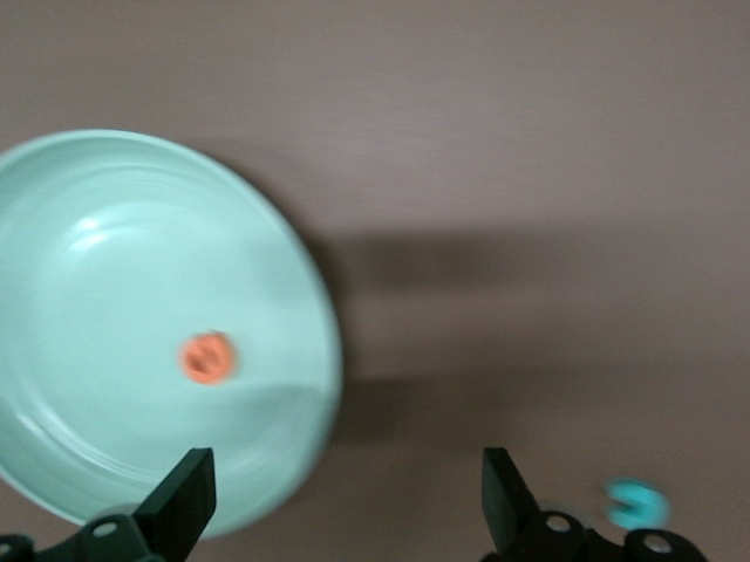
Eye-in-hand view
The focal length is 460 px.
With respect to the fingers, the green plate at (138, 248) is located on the left.
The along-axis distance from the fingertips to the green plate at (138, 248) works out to 5.8 centimeters.
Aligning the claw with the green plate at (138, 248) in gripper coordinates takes 10.4 centimeters left and 7.5 centimeters up.
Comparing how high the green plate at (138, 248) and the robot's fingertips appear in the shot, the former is higher.
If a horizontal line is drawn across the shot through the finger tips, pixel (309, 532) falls below it.
